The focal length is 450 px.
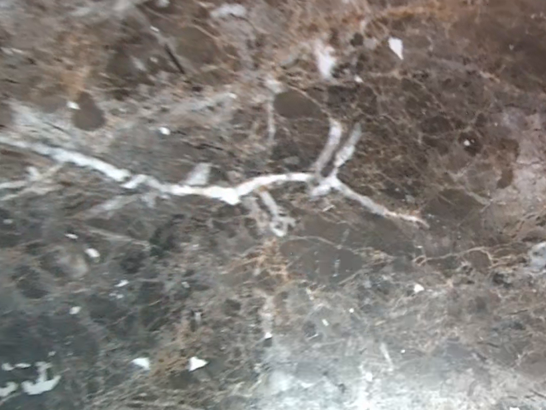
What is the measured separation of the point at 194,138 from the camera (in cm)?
21.8

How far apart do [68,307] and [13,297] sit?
0.100 feet

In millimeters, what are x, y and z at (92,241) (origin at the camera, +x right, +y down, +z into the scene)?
(-82, 17, 240)

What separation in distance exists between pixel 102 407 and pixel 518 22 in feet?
0.842

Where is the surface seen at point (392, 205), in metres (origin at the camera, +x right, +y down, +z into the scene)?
(0.053, 0.001, 0.188)

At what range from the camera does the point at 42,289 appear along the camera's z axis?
25.3 centimetres

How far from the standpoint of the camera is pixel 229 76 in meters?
0.210

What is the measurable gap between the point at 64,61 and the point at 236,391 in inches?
6.48

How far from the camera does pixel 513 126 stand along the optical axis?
168 millimetres

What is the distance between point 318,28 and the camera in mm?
194

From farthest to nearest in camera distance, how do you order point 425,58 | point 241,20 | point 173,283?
point 173,283 → point 241,20 → point 425,58

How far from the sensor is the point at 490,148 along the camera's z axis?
0.172 m

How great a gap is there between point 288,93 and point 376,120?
0.131 ft

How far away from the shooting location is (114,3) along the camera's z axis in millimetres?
226

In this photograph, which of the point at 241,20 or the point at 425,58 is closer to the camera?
the point at 425,58

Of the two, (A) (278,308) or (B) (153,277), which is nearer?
(A) (278,308)

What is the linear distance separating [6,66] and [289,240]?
15.6 cm

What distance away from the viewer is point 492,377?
0.178m

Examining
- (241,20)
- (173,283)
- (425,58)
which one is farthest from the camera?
(173,283)

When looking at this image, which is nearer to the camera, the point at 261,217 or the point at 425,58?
the point at 425,58

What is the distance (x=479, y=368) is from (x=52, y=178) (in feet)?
0.710

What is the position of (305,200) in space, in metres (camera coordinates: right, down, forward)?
(0.016, -0.001, 0.202)

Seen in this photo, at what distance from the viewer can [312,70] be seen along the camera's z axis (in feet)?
0.643
